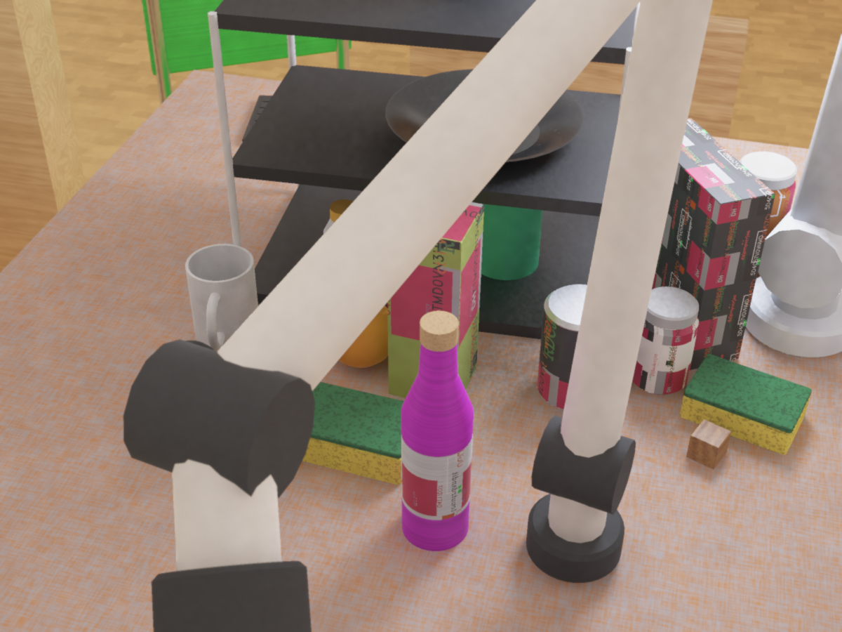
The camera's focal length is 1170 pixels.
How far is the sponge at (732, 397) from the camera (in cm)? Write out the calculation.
Physical size ≈ 11.0 cm
Endpoints: (690, 382), (800, 423)
Apparent size = √((800 - 690)² + (423 - 382)²) = 117 px
Distance from the camera = focal length × physical size / apparent size = 1170 × 11.0 / 117 = 110.0 cm
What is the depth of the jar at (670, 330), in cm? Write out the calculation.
Physical size ≈ 11.0 cm
Endpoints: (657, 394), (679, 288)
Apparent size = √((679 - 657)² + (394 - 288)²) = 108 px
Distance from the camera = focal length × physical size / apparent size = 1170 × 11.0 / 108 = 119.2 cm
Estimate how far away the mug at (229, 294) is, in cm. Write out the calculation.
Physical size ≈ 6.9 cm
Endpoints: (190, 300), (256, 291)
Apparent size = √((256 - 190)² + (300 - 291)²) = 67 px
Distance from the camera = focal length × physical size / apparent size = 1170 × 6.9 / 67 = 120.5 cm
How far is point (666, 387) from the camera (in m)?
1.18
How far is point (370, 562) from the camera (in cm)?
101.4
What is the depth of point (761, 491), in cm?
108.4
